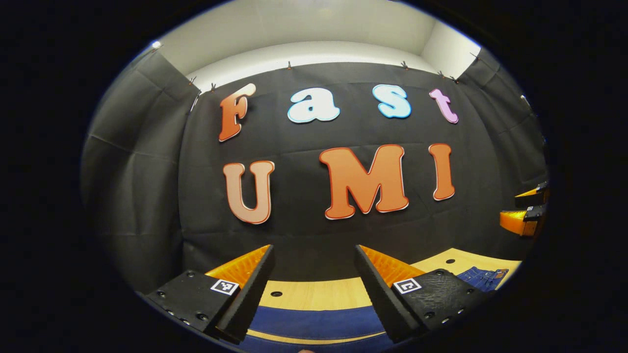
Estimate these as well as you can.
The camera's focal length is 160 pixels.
[request] ok so pixel (205, 146) and pixel (340, 245), which one is further away from the camera in this shot
[reply] Pixel (205, 146).
[request] What distance is pixel (419, 103) from the camera at?
[reply] Approximately 69.5 centimetres.
[request] When you look at this picture and think about how far things are from the camera, which would you say is nearer, pixel (274, 180) or pixel (209, 93)?
[reply] Pixel (274, 180).
[request] Quick one: depth of pixel (339, 106)?
[reply] Approximately 75.0 centimetres.
[request] What's the camera depth reading for pixel (285, 113)?
[reply] Approximately 77.2 centimetres.
